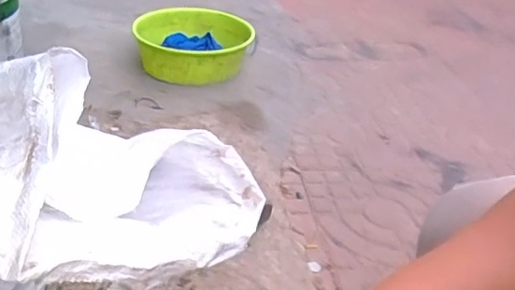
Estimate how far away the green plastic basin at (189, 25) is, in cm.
153.2
